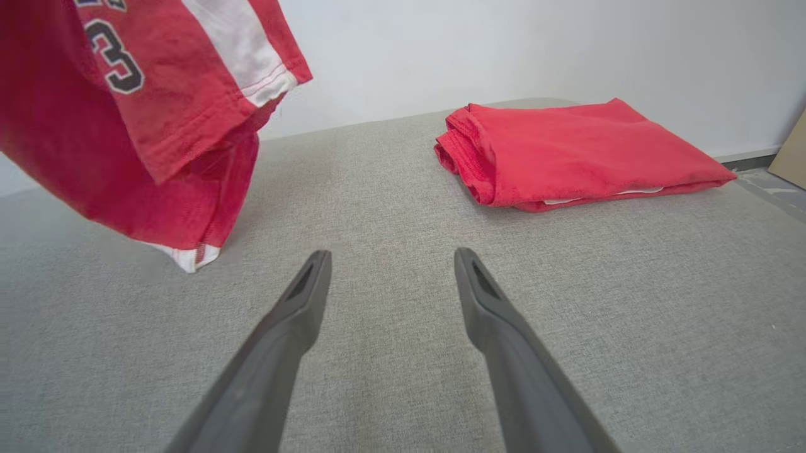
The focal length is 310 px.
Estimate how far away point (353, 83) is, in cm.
58.5
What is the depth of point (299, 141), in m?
0.410
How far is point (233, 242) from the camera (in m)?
0.248
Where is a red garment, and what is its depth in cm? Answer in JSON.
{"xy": [541, 159], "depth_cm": 24.4}
